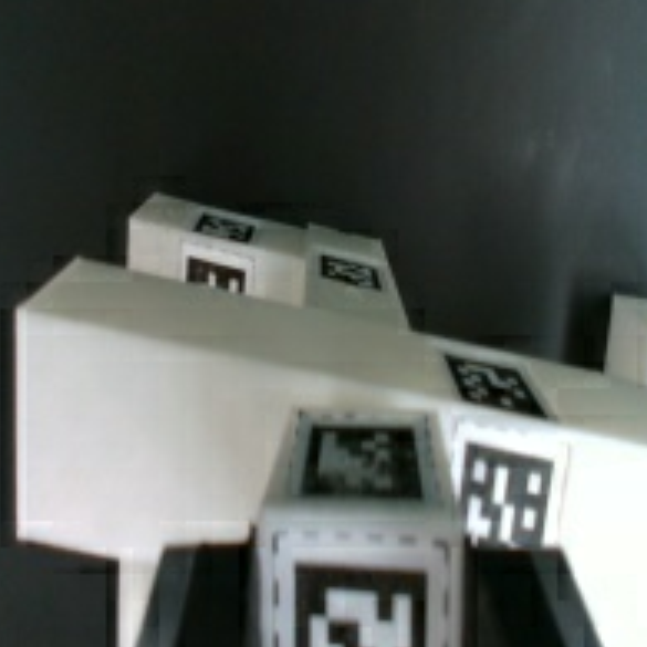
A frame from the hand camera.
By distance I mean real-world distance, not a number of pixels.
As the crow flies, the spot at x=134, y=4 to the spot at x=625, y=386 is 17.6 cm.
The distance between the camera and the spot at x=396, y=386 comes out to 11.4 cm.
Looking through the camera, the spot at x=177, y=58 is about 19.7 cm away.
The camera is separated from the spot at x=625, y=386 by 13.8 cm.
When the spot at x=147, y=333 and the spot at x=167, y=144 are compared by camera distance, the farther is the spot at x=167, y=144.
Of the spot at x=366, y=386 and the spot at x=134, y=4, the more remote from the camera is the spot at x=134, y=4.
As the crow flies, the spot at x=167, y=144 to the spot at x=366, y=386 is 12.2 cm.
